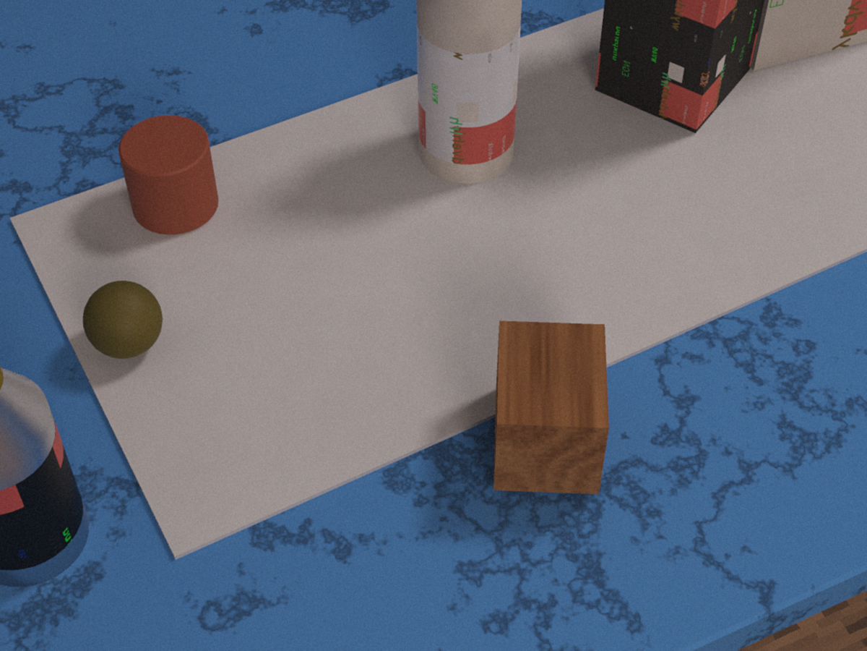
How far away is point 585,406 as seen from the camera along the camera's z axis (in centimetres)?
63.9

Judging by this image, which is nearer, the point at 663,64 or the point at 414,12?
the point at 663,64

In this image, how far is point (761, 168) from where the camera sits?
2.678 feet

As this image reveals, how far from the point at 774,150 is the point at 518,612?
342 mm

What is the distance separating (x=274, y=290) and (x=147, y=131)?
0.371 feet

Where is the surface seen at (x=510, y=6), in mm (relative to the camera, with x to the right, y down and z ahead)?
(40, -165, 730)

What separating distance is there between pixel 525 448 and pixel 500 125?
21.7 centimetres

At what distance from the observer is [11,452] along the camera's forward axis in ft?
1.90

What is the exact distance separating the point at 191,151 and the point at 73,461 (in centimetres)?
18.1

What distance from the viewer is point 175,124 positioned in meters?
0.77

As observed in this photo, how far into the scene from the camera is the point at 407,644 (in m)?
0.62

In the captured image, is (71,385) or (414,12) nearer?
(71,385)

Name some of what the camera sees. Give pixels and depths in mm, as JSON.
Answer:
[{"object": "cylinder", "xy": [169, 174], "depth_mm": 748}]

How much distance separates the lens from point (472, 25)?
0.72 m

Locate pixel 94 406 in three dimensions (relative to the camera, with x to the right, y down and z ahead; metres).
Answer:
(-0.171, 0.041, 0.710)

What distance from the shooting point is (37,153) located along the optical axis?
83.1cm

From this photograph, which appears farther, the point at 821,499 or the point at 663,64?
the point at 663,64

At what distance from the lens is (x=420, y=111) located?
0.79 meters
